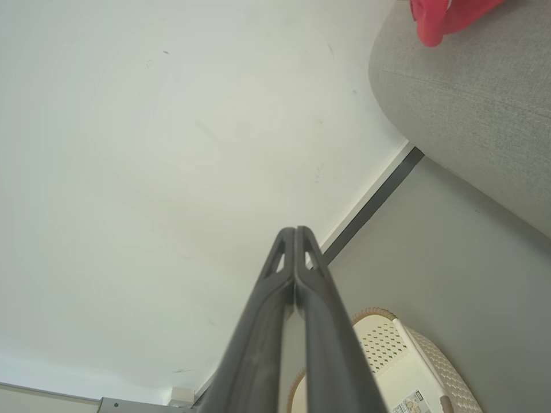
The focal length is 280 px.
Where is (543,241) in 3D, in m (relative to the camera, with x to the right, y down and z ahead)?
(0.401, 0.051, 0.371)

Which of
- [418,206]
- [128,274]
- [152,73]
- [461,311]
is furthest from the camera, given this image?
[128,274]

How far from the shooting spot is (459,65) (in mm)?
255

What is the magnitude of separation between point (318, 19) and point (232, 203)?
400 mm

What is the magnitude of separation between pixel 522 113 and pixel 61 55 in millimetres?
647

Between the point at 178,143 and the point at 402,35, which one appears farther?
the point at 178,143

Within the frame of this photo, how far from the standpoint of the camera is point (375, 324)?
44.8cm

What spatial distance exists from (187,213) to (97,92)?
0.276 m

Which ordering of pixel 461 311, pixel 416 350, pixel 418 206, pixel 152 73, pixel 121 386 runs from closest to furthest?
1. pixel 416 350
2. pixel 461 311
3. pixel 152 73
4. pixel 418 206
5. pixel 121 386

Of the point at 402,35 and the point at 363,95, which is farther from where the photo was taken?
the point at 363,95

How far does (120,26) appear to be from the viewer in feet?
1.633

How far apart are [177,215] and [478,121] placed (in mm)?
598

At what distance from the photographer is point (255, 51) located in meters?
0.531

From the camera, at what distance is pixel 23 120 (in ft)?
1.796

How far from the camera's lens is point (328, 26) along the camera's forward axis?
520mm

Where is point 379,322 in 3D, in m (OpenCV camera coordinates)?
(0.174, 0.194, 0.444)

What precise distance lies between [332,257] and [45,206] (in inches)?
26.54

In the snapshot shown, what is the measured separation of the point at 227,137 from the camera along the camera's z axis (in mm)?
598

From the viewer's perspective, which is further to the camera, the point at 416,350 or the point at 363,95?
the point at 363,95

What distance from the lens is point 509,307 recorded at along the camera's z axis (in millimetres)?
379

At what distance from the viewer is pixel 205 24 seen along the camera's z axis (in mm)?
506

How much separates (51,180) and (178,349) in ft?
1.921

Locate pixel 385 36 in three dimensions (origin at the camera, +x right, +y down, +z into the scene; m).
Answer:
(0.155, -0.240, 0.398)
